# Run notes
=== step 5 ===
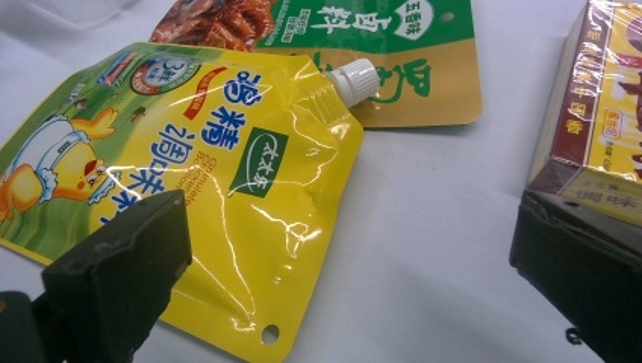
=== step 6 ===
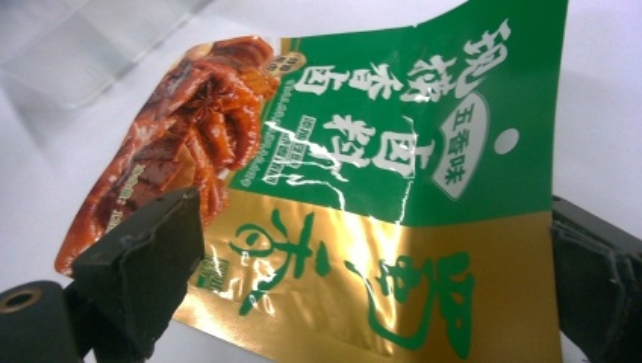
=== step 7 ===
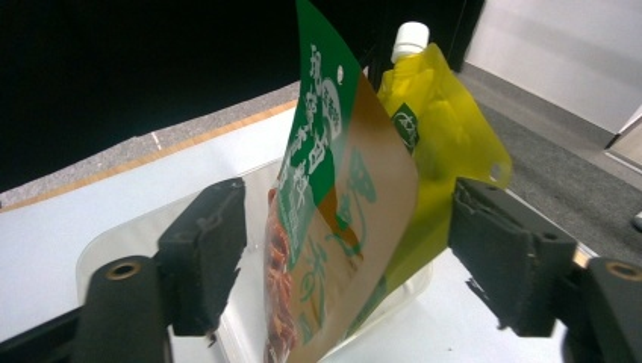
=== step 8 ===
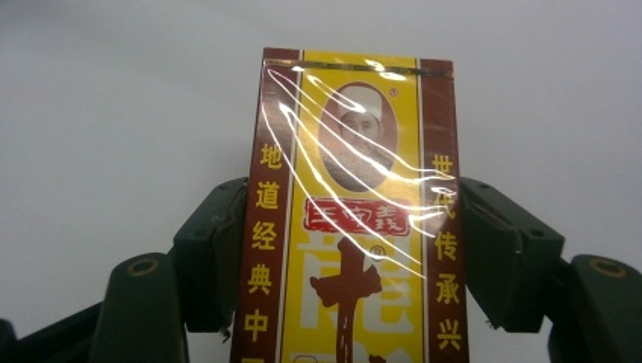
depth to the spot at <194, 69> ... 19.0 centimeters
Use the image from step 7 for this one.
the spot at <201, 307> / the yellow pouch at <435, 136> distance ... 13.1 centimeters
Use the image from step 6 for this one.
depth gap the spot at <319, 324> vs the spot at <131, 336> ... 5.3 centimeters
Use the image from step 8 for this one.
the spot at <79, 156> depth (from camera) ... 16.8 centimeters
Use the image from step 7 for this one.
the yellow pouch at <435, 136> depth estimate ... 16.1 centimeters
